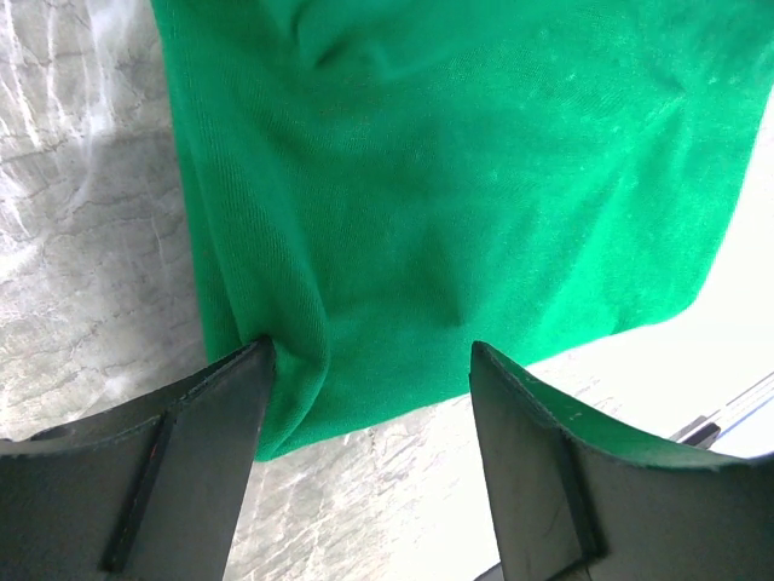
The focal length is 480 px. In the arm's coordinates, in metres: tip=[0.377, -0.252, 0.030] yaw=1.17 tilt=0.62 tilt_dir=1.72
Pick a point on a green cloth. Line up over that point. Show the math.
Green cloth: pixel (420, 178)
Going straight down, the gripper lands at: (348, 328)
Gap right in the image ≈ 0.028 m
Gap up in the image ≈ 0.047 m
Image right, in the arm's axes = (cos(yaw), sin(yaw)) = (cos(1.17), sin(1.17)) = (0.390, 0.921)
Image up, in the arm's axes = (-sin(yaw), cos(yaw)) = (-0.921, 0.390)
Move = gap right × image right + gap up × image up = 0.028 × (0.390, 0.921) + 0.047 × (-0.921, 0.390) = (-0.032, 0.044) m
Target = tip + move = (0.377, -0.252) + (-0.032, 0.044) = (0.345, -0.208) m
Length of the move = √((-0.032)² + 0.044²) = 0.054 m
Lined up before moving (within 0.02 m)? 0.054 ≥ 0.02, so no
